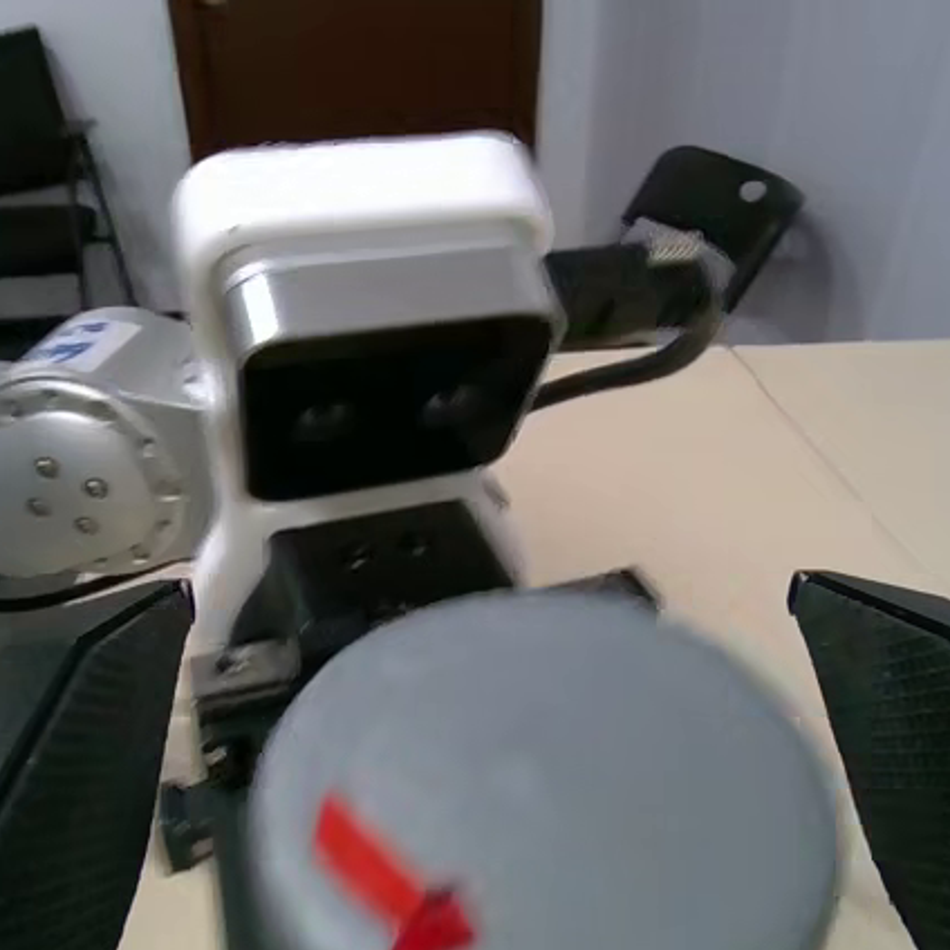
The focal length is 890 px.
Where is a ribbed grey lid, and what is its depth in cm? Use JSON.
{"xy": [563, 756], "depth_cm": 7.3}
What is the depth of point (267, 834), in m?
0.074
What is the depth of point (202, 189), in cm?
10.7
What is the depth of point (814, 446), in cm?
54.2
